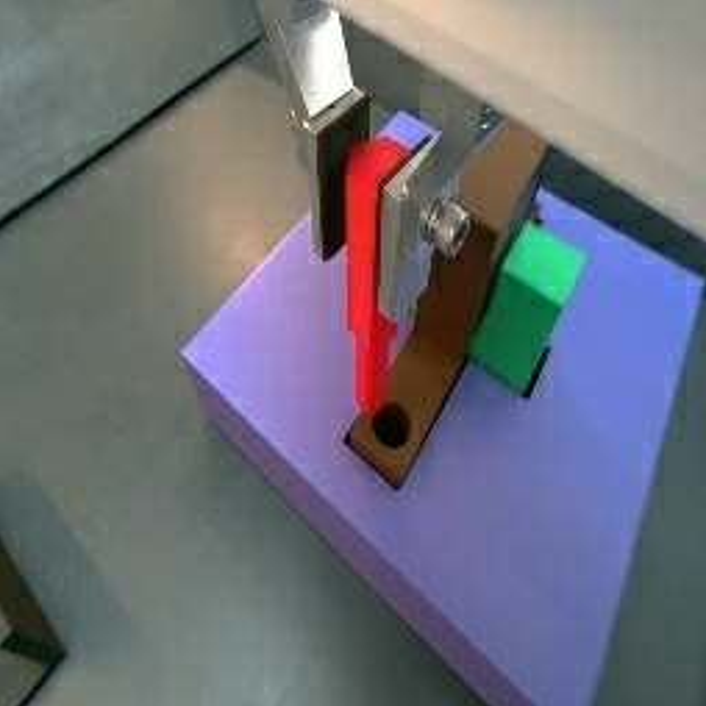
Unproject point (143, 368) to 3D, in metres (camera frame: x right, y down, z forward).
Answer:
(-0.148, 0.008, 0.301)

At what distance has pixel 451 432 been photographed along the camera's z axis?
0.226 metres

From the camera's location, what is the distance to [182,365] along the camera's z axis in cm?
30.4

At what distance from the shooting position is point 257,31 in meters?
0.497

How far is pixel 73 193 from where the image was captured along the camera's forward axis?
0.381 m

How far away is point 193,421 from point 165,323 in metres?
0.070

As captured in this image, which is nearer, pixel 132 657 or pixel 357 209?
pixel 357 209

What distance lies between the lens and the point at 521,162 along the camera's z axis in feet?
0.639

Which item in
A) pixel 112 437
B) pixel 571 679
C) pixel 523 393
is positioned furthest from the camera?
pixel 112 437

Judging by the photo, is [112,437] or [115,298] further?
[115,298]

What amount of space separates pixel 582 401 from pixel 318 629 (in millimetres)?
170

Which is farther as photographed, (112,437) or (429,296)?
(112,437)

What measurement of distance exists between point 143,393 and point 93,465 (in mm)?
45

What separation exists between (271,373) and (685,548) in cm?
25.3

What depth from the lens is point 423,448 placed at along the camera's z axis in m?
0.221

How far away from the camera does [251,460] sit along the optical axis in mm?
266

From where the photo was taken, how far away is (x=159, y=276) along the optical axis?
1.114 ft

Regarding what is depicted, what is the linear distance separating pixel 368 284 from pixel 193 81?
402mm

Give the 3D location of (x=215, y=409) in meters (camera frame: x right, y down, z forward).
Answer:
(-0.084, 0.026, 0.262)

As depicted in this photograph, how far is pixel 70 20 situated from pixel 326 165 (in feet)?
1.326

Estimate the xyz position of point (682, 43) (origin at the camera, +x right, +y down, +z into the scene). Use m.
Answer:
(0.041, -0.029, 0.054)

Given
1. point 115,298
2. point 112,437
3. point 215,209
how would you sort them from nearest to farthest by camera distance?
point 112,437
point 115,298
point 215,209

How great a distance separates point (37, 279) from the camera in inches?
13.21
